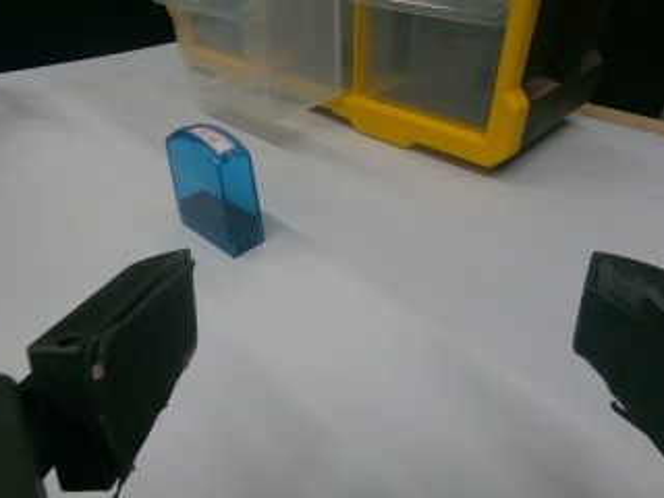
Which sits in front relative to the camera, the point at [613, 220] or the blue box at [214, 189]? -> the blue box at [214, 189]
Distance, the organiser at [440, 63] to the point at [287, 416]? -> 24.4cm
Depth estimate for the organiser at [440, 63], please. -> 29.7cm
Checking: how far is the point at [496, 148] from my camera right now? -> 28.2cm
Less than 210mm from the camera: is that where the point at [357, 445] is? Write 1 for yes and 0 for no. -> 1
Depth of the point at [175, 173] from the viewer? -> 23.7cm
